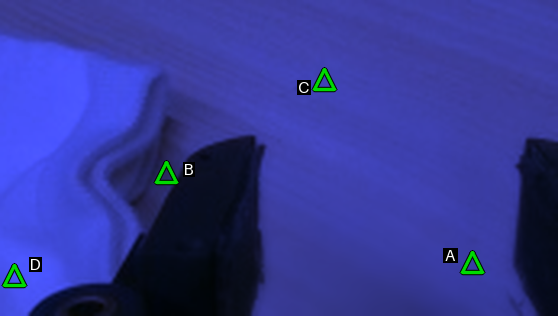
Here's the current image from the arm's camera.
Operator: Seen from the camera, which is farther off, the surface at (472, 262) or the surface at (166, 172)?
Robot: the surface at (166, 172)
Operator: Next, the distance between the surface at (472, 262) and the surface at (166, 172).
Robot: 6.9 centimetres
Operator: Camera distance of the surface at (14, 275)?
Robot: 13.4 centimetres
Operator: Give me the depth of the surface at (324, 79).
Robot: 16.2 centimetres
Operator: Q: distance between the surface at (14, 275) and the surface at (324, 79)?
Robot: 7.7 centimetres
